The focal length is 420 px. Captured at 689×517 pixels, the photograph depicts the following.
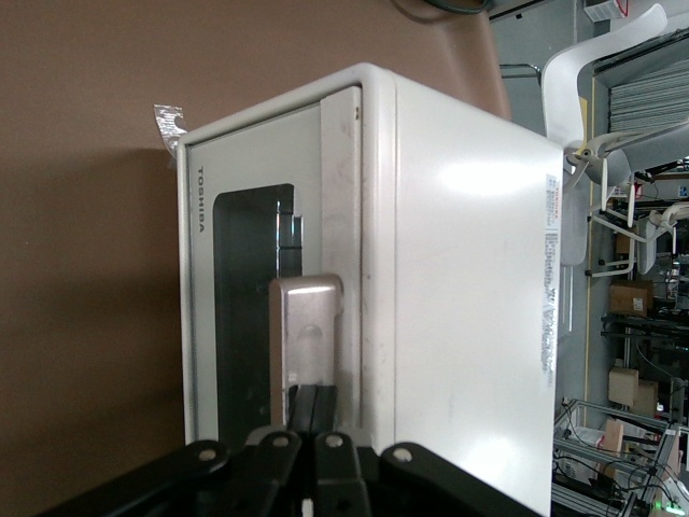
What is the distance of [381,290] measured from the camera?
0.159 meters

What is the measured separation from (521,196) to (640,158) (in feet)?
6.959

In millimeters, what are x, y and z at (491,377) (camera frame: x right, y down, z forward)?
(78, 65, 226)

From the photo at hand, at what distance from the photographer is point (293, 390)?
153 mm

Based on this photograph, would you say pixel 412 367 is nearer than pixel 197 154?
Yes

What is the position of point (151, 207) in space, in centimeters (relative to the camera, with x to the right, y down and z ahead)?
(-14.2, -3.7, 29.5)

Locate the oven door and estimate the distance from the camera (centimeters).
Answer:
(254, 324), 22.0 centimeters

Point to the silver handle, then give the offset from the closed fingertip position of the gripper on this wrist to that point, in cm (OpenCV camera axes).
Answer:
(307, 329), offset (-0.6, -2.7, 0.0)

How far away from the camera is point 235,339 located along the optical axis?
235mm

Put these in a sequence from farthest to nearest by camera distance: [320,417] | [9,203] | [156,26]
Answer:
[156,26], [9,203], [320,417]

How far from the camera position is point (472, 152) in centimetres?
20.1

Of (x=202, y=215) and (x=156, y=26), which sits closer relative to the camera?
(x=202, y=215)

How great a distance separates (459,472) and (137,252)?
0.873ft

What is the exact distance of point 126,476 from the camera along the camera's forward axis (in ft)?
0.304

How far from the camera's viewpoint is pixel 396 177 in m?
0.163

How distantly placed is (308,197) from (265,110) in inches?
2.20

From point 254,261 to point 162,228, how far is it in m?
0.122

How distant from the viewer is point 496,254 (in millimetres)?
224

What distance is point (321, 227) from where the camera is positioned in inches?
6.96
